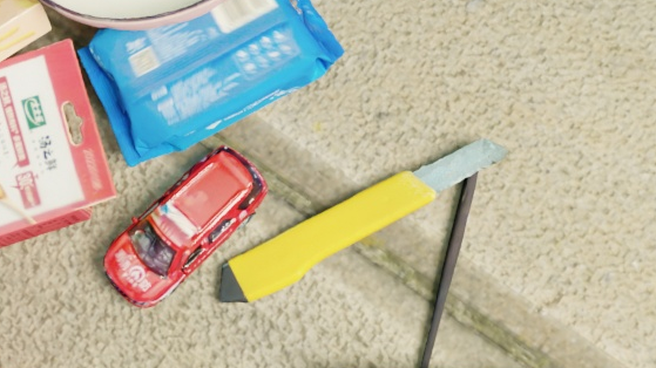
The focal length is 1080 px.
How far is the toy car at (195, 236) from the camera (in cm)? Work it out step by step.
Opposite edges: (116, 289), (251, 162)
True size parallel to the image plane ~ 11.9 cm
Size in pixels = sqrt((251 - 116)**2 + (289 - 162)**2) = 185 px
Depth = focal length * true size / size in pixels = 1080 * 11.9 / 185 = 69.5 cm
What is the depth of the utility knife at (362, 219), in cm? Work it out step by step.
Opposite edges: (219, 293), (502, 146)
True size parallel to the image plane ~ 20.3 cm
Size in pixels = sqrt((502 - 219)**2 + (293 - 146)**2) = 319 px
Depth = focal length * true size / size in pixels = 1080 * 20.3 / 319 = 68.7 cm
